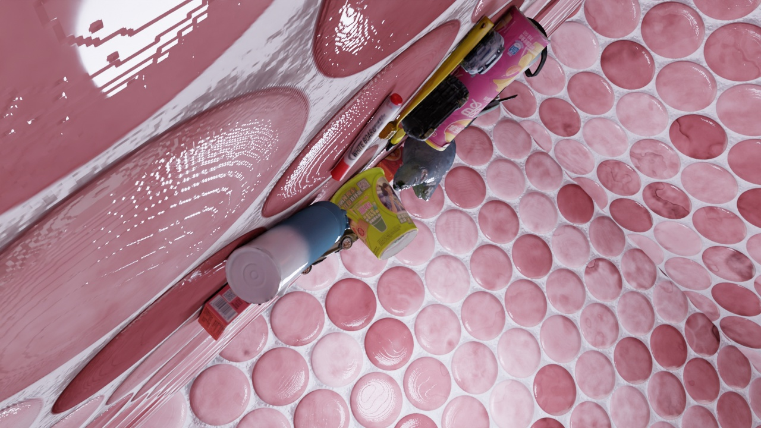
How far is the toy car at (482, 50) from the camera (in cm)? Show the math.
Opposite edges: (502, 36), (468, 73)
True size parallel to the image plane ≈ 6.1 cm
Apparent size = √((502 - 468)² + (73 - 36)²) = 50 px
Focal length ≈ 550 px
Distance = focal length × true size / apparent size = 550 × 6.1 / 50 = 67.1 cm
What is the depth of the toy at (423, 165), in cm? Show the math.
Opposite edges: (394, 189), (454, 141)
True size parallel to the image plane ≈ 14.4 cm
Apparent size = √((454 - 394)² + (189 - 141)²) = 77 px
Distance = focal length × true size / apparent size = 550 × 14.4 / 77 = 102.9 cm
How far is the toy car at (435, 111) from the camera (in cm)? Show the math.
Opposite edges: (408, 135), (463, 83)
True size parallel to the image plane ≈ 10.1 cm
Apparent size = √((463 - 408)² + (135 - 83)²) = 76 px
Distance = focal length × true size / apparent size = 550 × 10.1 / 76 = 73.1 cm
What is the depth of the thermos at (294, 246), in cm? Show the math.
Opposite edges: (231, 289), (347, 216)
True size parallel to the image plane ≈ 16.5 cm
Apparent size = √((347 - 231)² + (289 - 216)²) = 137 px
Distance = focal length × true size / apparent size = 550 × 16.5 / 137 = 66.2 cm
